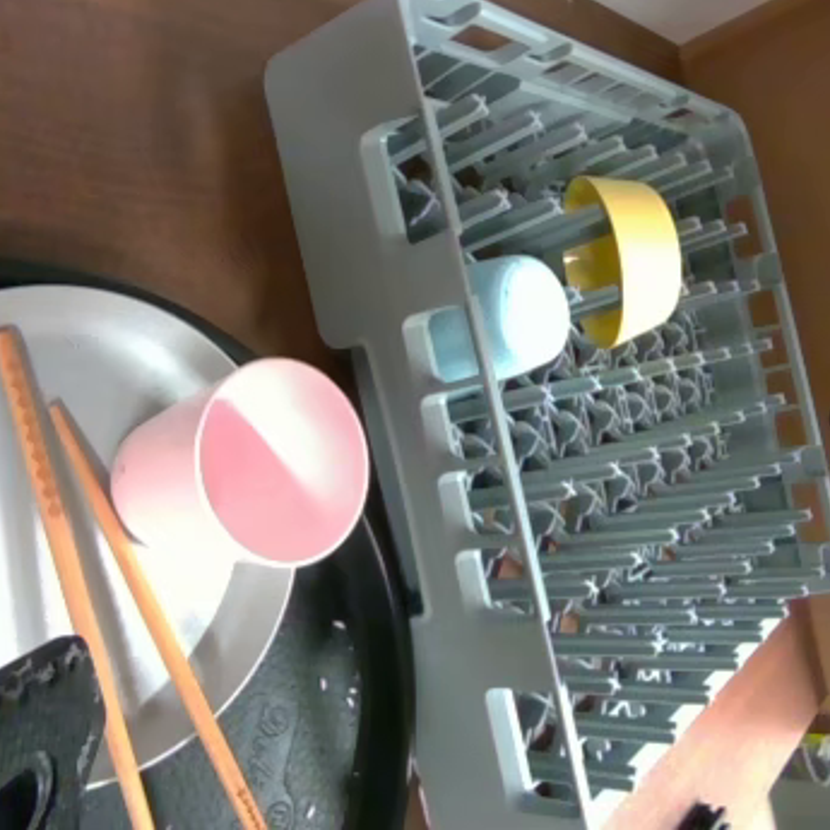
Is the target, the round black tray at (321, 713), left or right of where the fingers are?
left
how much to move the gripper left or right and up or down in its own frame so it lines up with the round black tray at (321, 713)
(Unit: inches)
3.1 in to the left and 9.1 in down
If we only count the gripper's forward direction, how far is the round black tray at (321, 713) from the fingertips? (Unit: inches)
about 8.0 in
